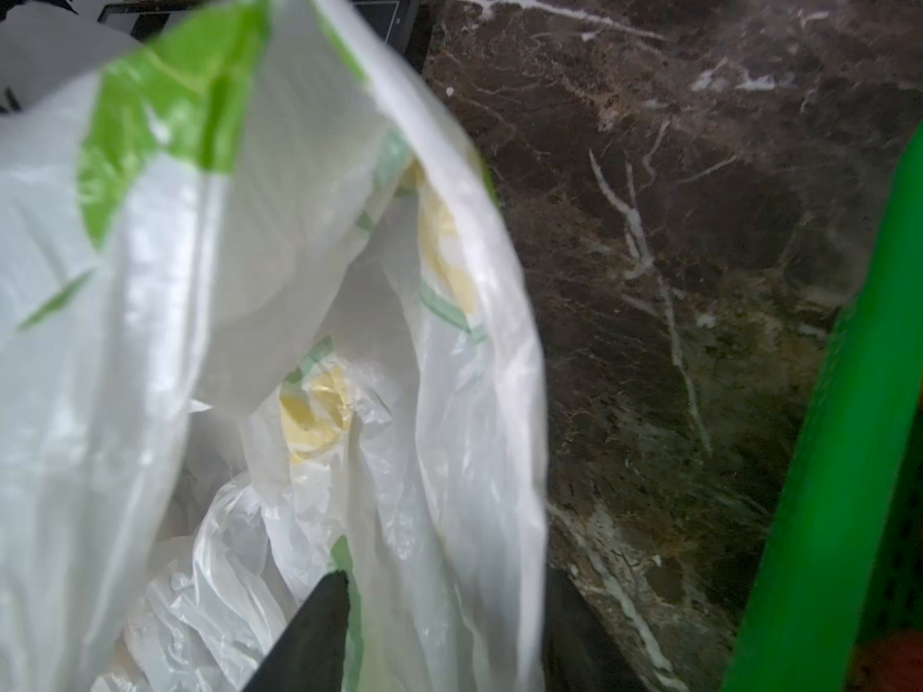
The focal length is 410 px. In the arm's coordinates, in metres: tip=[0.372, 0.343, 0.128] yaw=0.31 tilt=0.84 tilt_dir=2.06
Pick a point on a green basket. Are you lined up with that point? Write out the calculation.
Green basket: at (843, 588)
Spot straight below the gripper: (492, 558)
Error right in the picture ≈ 0.086 m
Error up in the picture ≈ 0.003 m
Picture right, in the arm's axes = (cos(yaw), sin(yaw)) = (cos(0.31), sin(0.31)) = (0.952, 0.305)
Picture up, in the arm's axes = (-sin(yaw), cos(yaw)) = (-0.305, 0.952)
Move = error right × picture right + error up × picture up = 0.086 × (0.952, 0.305) + 0.003 × (-0.305, 0.952) = (0.081, 0.029) m
Goal = tip + move = (0.372, 0.343) + (0.081, 0.029) = (0.453, 0.372) m
Length of the move = √(0.081² + 0.029²) = 0.086 m
Lined up (within 0.02 m)? 0.086 ≥ 0.02, so no
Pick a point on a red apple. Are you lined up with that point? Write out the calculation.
Red apple: at (917, 673)
Spot straight below the gripper: (492, 558)
Error right in the picture ≈ 0.130 m
Error up in the picture ≈ -0.023 m
Picture right, in the arm's axes = (cos(yaw), sin(yaw)) = (cos(0.31), sin(0.31)) = (0.952, 0.305)
Picture up, in the arm's axes = (-sin(yaw), cos(yaw)) = (-0.305, 0.952)
Move = error right × picture right + error up × picture up = 0.130 × (0.952, 0.305) + (-0.023) × (-0.305, 0.952) = (0.131, 0.018) m
Goal = tip + move = (0.372, 0.343) + (0.131, 0.018) = (0.503, 0.361) m
Length of the move = √(0.131² + 0.018²) = 0.132 m
Lined up (within 0.02 m)? 0.132 ≥ 0.02, so no
